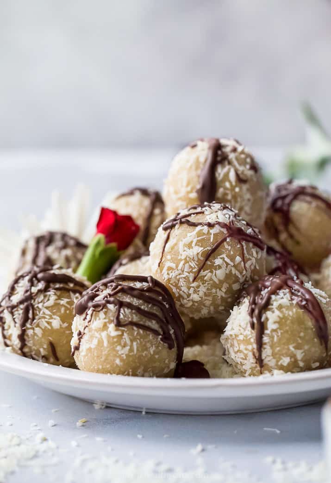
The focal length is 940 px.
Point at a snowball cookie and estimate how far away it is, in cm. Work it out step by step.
Location: (207, 259)
Edges: (176, 303), (238, 215)
Size in the image = √((238 - 176)² + (303 - 215)²) = 108 px
True size ≈ 3.5 cm
Depth = focal length × true size / size in the image = 940 × 3.5 / 108 = 30.5 cm
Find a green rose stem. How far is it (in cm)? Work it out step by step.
Location: (98, 259)
Edges: (86, 278), (111, 243)
Size in the image = √((111 - 86)² + (278 - 243)²) = 43 px
True size ≈ 1.7 cm
Depth = focal length × true size / size in the image = 940 × 1.7 / 43 = 37.2 cm
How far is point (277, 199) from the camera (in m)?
0.381
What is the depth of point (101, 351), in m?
0.296
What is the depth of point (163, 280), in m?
0.311
